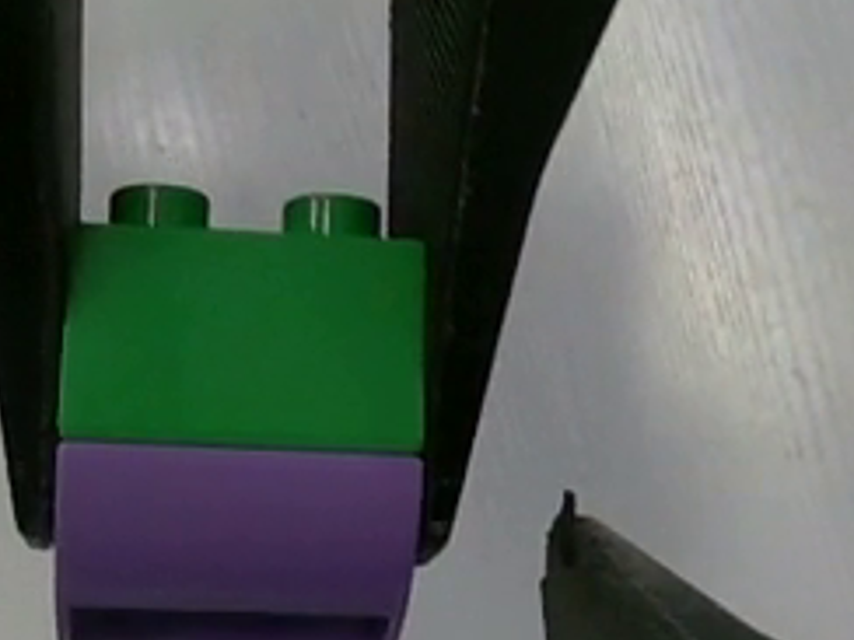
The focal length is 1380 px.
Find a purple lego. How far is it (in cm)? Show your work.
Position in the image: (194, 547)
Opposite edges: (58, 545), (414, 559)
Apparent span = sqrt((414 - 58)^2 + (559 - 545)^2) = 356 px
True span ≈ 3.1 cm
Depth = focal length * true span / apparent span = 1380 * 3.1 / 356 = 12.0 cm
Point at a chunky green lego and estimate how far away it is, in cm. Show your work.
Position in the image: (208, 337)
Opposite edges: (67, 311), (420, 327)
Apparent span = sqrt((420 - 67)^2 + (327 - 311)^2) = 353 px
True span ≈ 3.1 cm
Depth = focal length * true span / apparent span = 1380 * 3.1 / 353 = 12.1 cm
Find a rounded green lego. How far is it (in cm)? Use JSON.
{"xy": [316, 215], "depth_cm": 12.5}
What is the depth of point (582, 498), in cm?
39.8
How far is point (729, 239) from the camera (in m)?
0.399
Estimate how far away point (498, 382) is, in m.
0.411
